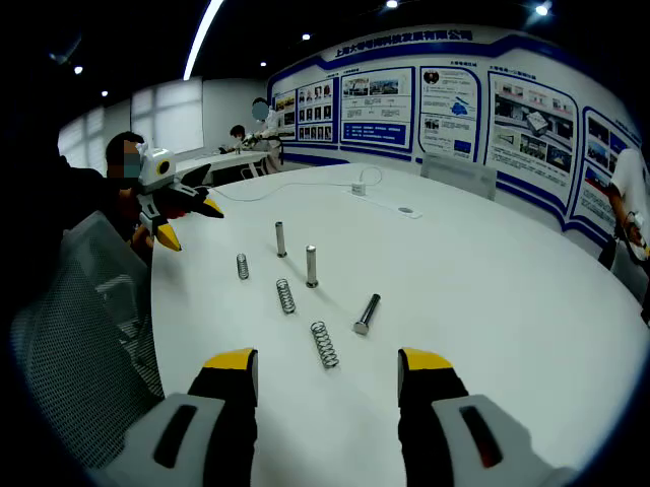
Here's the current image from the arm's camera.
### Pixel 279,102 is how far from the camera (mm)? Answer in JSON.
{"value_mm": 3662}

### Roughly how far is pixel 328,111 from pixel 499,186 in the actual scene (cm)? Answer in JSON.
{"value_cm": 258.3}

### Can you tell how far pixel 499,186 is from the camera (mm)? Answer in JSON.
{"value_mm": 1472}

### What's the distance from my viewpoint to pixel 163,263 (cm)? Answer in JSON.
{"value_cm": 31.9}

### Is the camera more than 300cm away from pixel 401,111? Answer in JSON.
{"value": false}

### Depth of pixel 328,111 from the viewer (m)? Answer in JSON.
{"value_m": 2.793}

